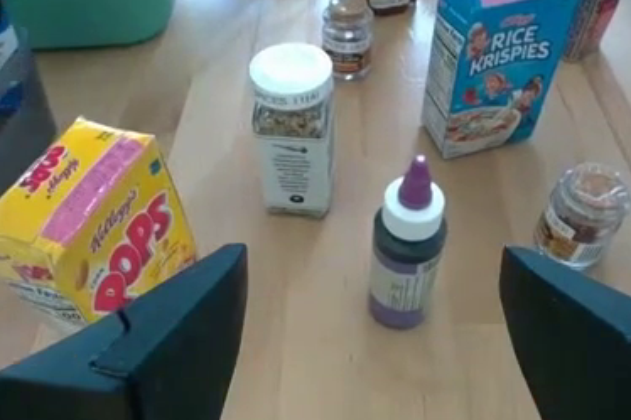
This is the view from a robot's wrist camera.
> If you average the pixel positions of the white-capped jar and the purple-tipped bottle at column 405, row 245, is the result to the left or right of the purple-tipped bottle at column 405, row 245?
Left
> From the camera's view, does putting your hand on the left side of the purple-tipped bottle at column 405, row 245 and pushing move the purple-tipped bottle at column 405, row 245 toward the white-capped jar?
No
> Counting pixel rows from the top of the image, which of the white-capped jar or the purple-tipped bottle at column 405, row 245 has the lower row index?
The white-capped jar
